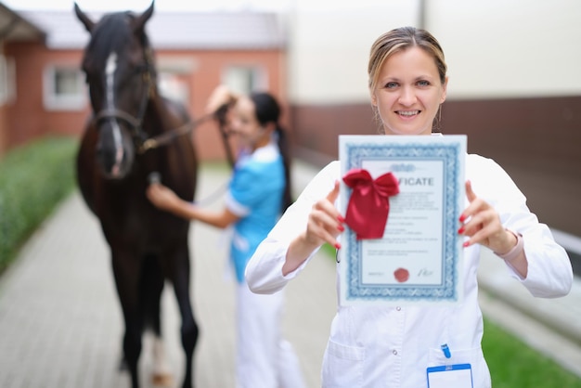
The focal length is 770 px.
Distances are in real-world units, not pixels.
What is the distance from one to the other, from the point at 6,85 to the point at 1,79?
255cm

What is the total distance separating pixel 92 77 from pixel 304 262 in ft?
8.19

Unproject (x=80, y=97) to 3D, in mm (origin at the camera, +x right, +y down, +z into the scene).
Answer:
(-7239, -3340, 26547)

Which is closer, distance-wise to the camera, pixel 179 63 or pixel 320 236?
pixel 320 236

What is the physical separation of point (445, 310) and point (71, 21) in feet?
90.5

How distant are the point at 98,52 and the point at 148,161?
73cm

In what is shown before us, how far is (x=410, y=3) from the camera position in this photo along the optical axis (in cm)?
1043

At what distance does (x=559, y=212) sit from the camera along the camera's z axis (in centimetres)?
646

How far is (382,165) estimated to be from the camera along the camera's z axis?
1719mm

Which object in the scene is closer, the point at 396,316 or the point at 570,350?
the point at 396,316

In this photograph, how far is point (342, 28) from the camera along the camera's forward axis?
1524cm

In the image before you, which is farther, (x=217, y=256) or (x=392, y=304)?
(x=217, y=256)

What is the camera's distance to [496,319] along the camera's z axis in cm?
619

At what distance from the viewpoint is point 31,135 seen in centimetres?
2525

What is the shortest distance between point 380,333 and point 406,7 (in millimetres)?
9331

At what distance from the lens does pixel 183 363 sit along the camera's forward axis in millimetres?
5516

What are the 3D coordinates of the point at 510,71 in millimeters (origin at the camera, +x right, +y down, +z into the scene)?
(2113, -1179, 7391)

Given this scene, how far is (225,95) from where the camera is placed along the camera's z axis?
17.1 feet

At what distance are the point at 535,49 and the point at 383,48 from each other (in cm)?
530

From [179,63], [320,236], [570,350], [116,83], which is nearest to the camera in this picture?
[320,236]

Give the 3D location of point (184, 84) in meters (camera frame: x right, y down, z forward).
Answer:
(-3.68, -3.81, 26.72)

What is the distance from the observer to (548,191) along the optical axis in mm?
6629

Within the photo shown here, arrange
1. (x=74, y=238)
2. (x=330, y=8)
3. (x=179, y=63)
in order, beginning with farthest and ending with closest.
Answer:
(x=179, y=63) > (x=330, y=8) > (x=74, y=238)
